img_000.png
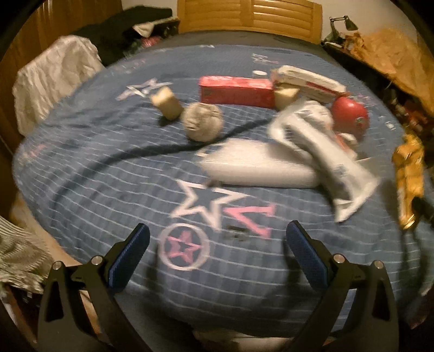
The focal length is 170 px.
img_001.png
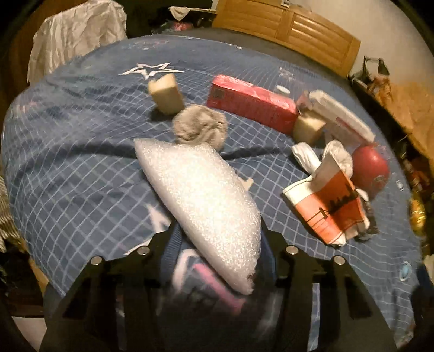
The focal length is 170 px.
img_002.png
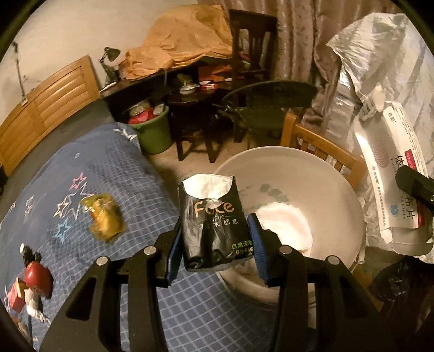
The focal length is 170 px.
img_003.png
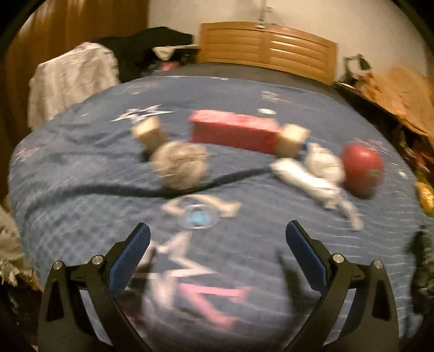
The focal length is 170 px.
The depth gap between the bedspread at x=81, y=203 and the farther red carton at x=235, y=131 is 3.7 inches.
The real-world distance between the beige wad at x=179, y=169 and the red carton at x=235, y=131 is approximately 4.5 inches.
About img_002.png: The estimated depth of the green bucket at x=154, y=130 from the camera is 43.8 inches.
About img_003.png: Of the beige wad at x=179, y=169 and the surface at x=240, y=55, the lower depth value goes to the beige wad at x=179, y=169.
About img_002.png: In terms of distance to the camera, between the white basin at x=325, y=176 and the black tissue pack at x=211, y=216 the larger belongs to the white basin.
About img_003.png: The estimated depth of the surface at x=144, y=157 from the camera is 8.7 inches.
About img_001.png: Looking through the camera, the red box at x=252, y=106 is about 8.1 inches away.
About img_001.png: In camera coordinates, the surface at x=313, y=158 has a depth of 7.0 inches.
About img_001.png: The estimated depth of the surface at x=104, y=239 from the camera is 3.7 inches.
